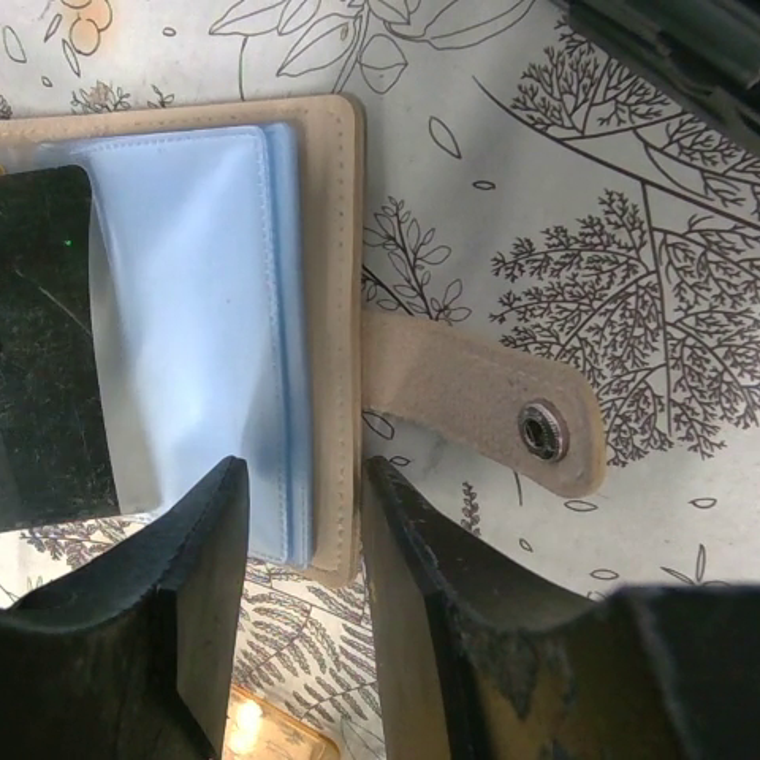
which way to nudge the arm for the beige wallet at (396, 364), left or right right
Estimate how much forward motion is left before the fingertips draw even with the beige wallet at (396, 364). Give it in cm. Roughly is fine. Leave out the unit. 1
